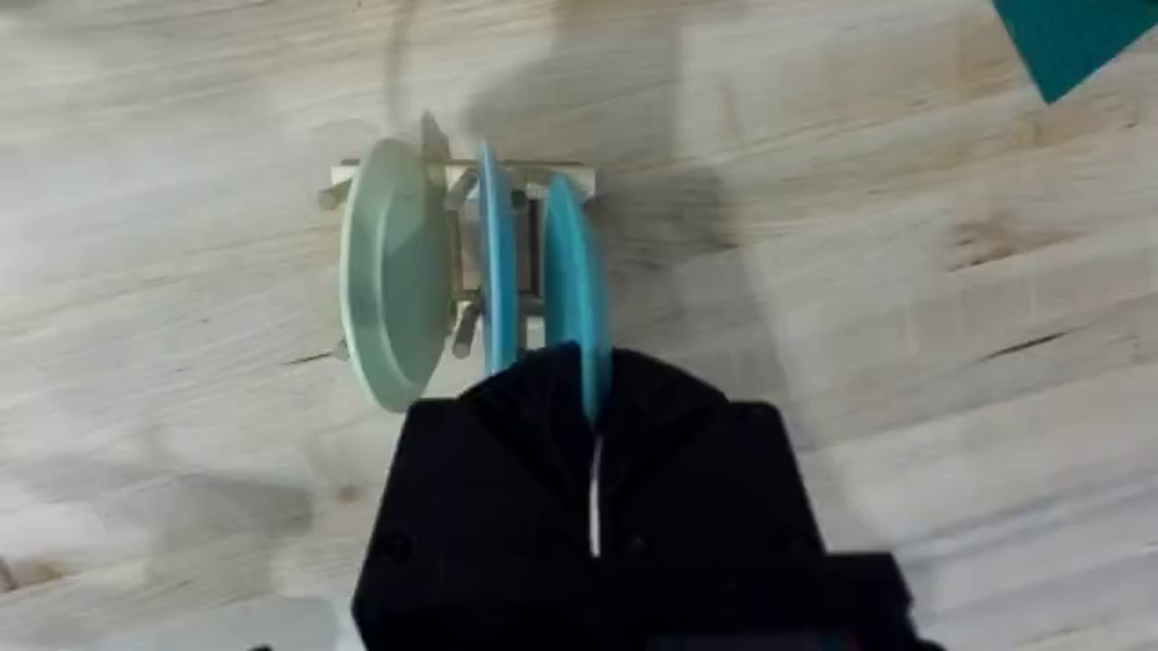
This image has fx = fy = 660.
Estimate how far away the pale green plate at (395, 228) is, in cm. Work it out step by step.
Physical size ≈ 10.9 cm
Edges: (396, 140), (396, 409)
Size in pixels = 409 − 140 = 269 px
Depth = focal length × physical size ÷ size in pixels = 660 × 10.9 ÷ 269 = 26.7 cm
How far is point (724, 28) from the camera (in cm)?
32.4
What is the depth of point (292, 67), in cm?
31.3
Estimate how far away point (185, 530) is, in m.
0.379
